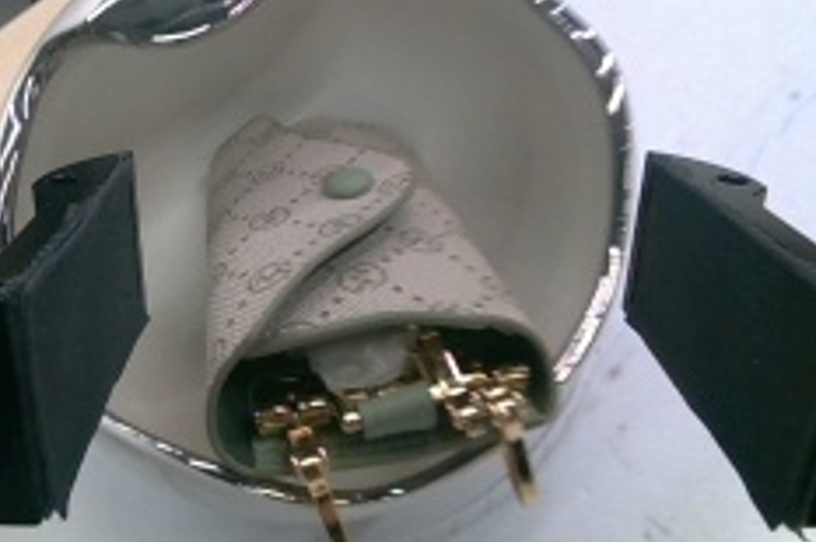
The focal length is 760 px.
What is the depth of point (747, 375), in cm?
8.2
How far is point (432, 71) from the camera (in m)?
0.199
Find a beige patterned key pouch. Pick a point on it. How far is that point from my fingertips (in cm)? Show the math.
Where the fingertips would meet: pixel (383, 246), depth ≈ 11.4 cm
Beige patterned key pouch: pixel (376, 361), depth ≈ 13.1 cm
Ahead = object depth - fingertip depth = 13.1 - 11.4 = 1.7 cm
Right of the fingertips ≈ 0.0 cm
Down from the fingertips ≈ 2.1 cm
Total distance = √(ahead² + right² + down²) = √(1.7² + 0.0² + 2.1²) = 2.7 cm
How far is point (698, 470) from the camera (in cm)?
19.7
